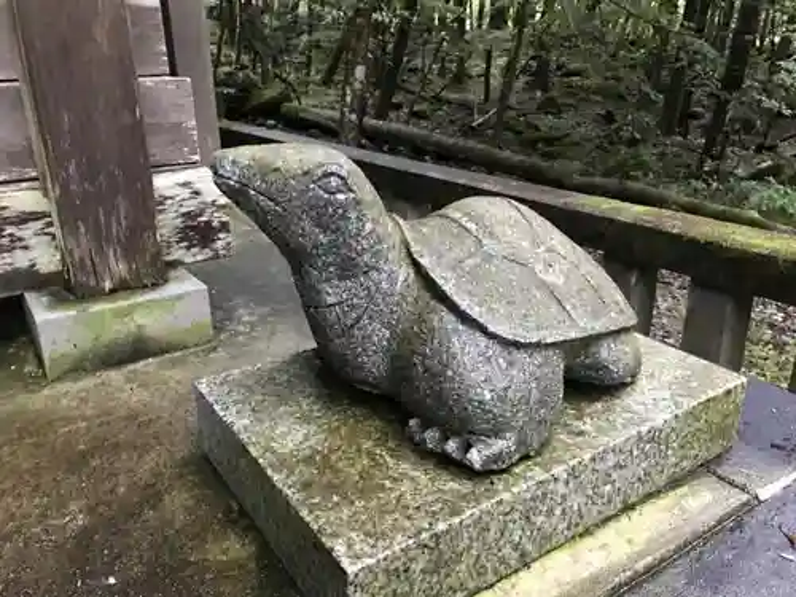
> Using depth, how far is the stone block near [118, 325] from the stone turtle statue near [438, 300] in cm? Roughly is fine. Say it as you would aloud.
Eighty-five centimetres
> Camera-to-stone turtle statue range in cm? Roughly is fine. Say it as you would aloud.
One hundred forty-seven centimetres
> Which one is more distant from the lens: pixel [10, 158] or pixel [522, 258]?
Pixel [10, 158]
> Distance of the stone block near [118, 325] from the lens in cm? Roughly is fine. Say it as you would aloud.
Two hundred eleven centimetres
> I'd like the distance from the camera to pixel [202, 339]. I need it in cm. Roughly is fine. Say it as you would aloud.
Two hundred twenty-two centimetres
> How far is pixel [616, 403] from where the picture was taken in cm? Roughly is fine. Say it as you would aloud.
One hundred sixty-four centimetres
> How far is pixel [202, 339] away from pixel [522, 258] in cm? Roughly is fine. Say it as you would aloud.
Eighty-nine centimetres
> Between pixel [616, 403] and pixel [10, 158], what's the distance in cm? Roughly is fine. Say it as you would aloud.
One hundred seventeen centimetres
